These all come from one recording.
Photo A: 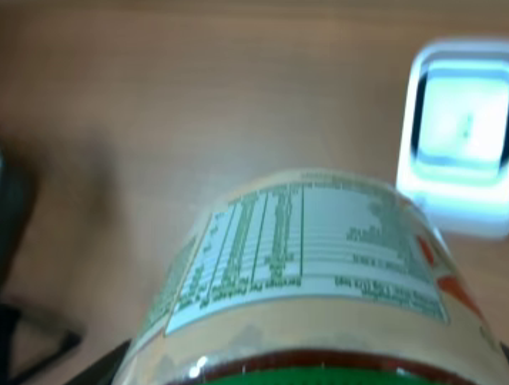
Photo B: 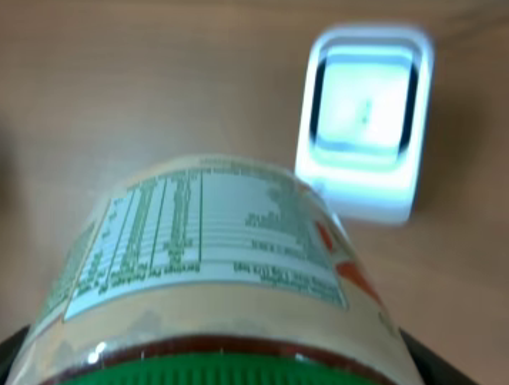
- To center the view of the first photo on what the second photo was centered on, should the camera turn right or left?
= right
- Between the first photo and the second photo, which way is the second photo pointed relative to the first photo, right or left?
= right
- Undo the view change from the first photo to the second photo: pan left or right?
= left
